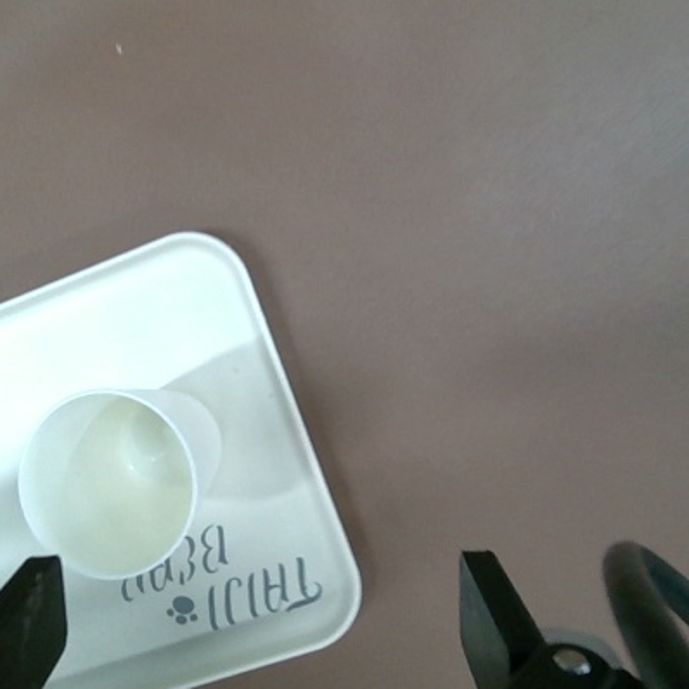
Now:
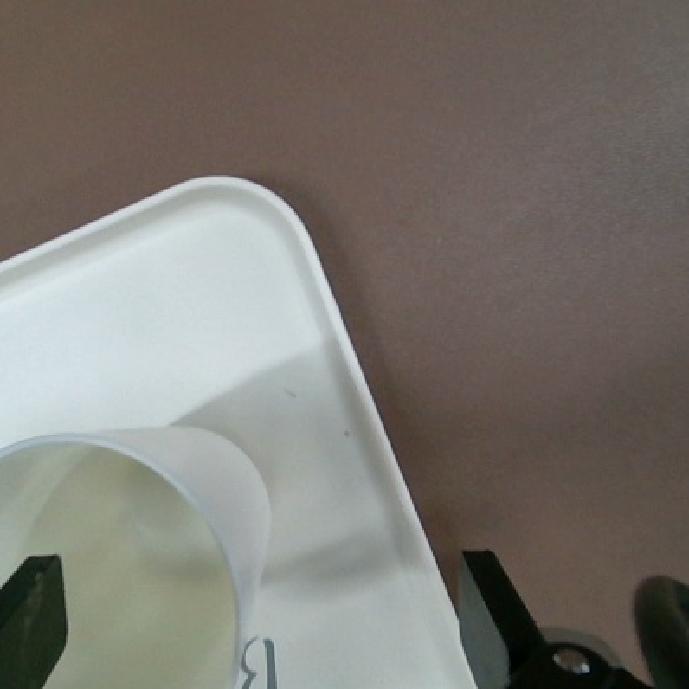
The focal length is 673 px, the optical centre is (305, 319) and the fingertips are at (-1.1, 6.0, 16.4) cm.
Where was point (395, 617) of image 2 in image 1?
[300, 512]
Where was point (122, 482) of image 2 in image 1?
[128, 423]
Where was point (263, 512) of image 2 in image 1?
[217, 442]
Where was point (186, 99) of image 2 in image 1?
[170, 179]
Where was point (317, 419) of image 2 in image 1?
[252, 387]
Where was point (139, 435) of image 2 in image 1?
[142, 393]
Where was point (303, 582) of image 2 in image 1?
[242, 489]
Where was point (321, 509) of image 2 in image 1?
[253, 442]
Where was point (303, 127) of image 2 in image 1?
[246, 200]
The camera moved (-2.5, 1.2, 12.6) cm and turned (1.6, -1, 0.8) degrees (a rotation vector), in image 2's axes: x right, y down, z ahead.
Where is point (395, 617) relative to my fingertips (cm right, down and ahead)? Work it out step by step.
Same point in image 1: (300, 512)
Lens distortion: small
With the camera's turn undone = (300, 512) rotated by (-1.6, 1, -0.8) degrees = (315, 532)
Disparity in y = 532 - 617 = -85 px
Pixels from centre = 532 - 319 = 213 px
Depth = (focal length * move down - pixels from centre * move ahead) / disparity = (673 * 1.2 - 213 * 12.6) / (-85) = (807.6 - 2683.8) / (-85) = -1876.2 / (-85) = 22.1 cm
Right of the camera = (x - centre x) * depth / focal length = (395 - 305) * 22.1 / 673 = 3.0 cm
Down from the camera = (y - centre y) * depth / focal length = (617 - 319) * 22.1 / 673 = 9.8 cm
Offset = (right, down, depth) - fingertips = (3.0, 9.8, 22.1) - (-1.1, 6.0, 16.4) = (4.1, 3.8, 5.7) cm
Would the fingertips close on that exact spot? no
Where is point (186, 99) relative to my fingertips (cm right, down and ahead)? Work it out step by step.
Same point in image 1: (170, 179)
Lens distortion: small
With the camera's turn undone = (170, 179) rotated by (-1.6, 1, -0.8) degrees = (181, 201)
Disparity in y = 201 - 99 = 102 px
Pixels from centre = 201 - 319 = -118 px
Depth = (focal length * move down - pixels from centre * move ahead) / disparity = (673 * 1.2 - (-118) * 12.6) / 102 = (807.6 - (-1486.8)) / 102 = 2294.4 / 102 = 22.5 cm
Right of the camera = (x - centre x) * depth / focal length = (186 - 305) * 22.5 / 673 = -4.0 cm
Down from the camera = (y - centre y) * depth / focal length = (99 - 319) * 22.5 / 673 = -7.4 cm
Offset = (right, down, depth) - fingertips = (-4.0, -7.4, 22.5) - (-1.1, 6.0, 16.4) = (-2.9, -13.4, 6.1) cm
Would the fingertips close on that exact spot? no
